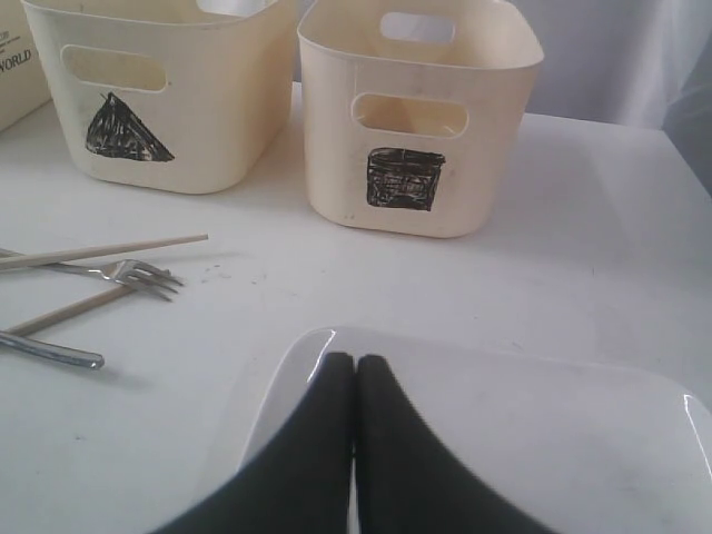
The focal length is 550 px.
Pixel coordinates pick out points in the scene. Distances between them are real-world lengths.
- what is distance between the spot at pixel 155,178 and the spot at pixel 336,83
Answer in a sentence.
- The direct distance between the spot at pixel 155,178 and the spot at pixel 336,83 works out to 8.0 inches.
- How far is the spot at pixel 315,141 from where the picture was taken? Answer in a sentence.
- Relative to the camera, the spot at pixel 315,141 sits at a depth of 17.0 inches.
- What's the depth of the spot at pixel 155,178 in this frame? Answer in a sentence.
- Looking through the camera, the spot at pixel 155,178 is about 19.2 inches away.
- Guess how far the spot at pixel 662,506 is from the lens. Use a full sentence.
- The distance between the camera and the spot at pixel 662,506 comes out to 11.0 inches.
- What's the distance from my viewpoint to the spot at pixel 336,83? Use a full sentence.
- The distance between the camera and the spot at pixel 336,83 comes out to 14.9 inches.
